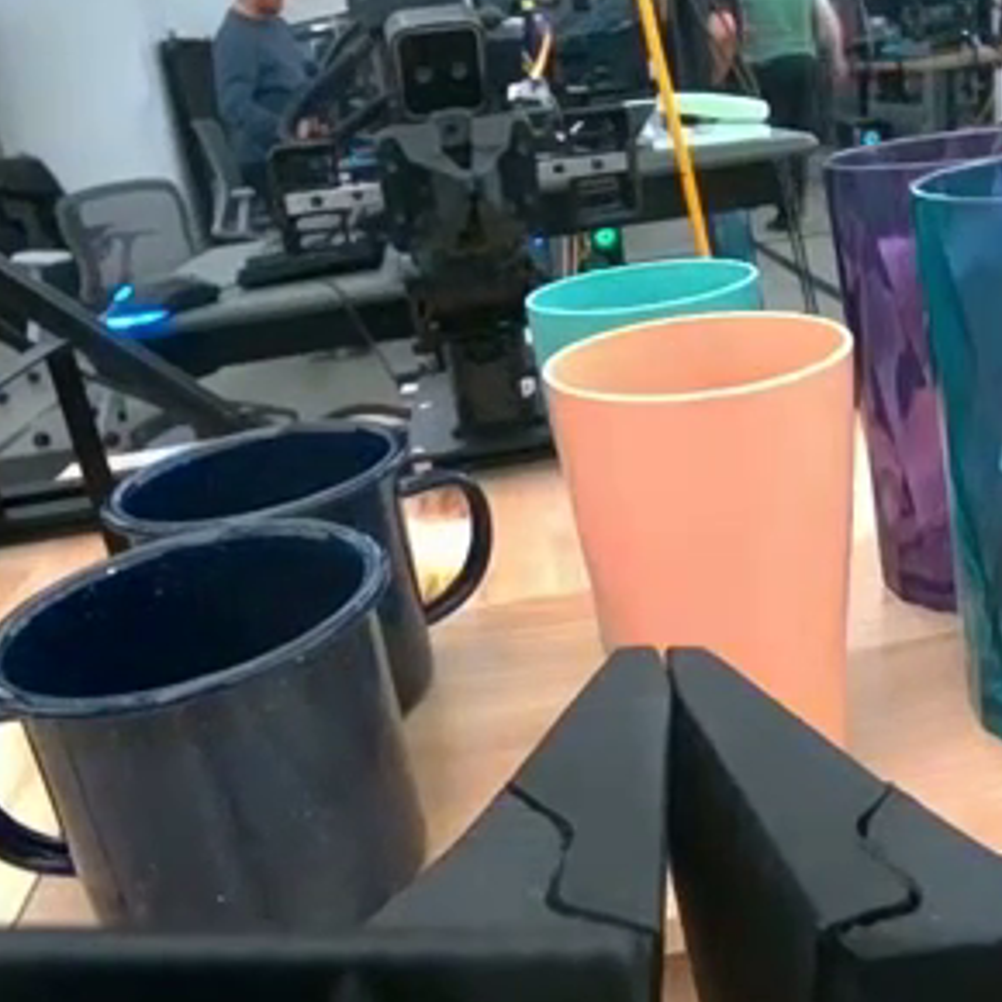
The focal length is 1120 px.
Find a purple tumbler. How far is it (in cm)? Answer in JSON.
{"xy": [872, 174], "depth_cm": 36.1}
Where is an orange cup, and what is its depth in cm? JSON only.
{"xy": [696, 402], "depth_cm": 24.1}
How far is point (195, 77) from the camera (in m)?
5.21
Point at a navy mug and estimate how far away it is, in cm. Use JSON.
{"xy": [243, 699], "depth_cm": 24.4}
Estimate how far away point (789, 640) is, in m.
0.27
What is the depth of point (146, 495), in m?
0.39
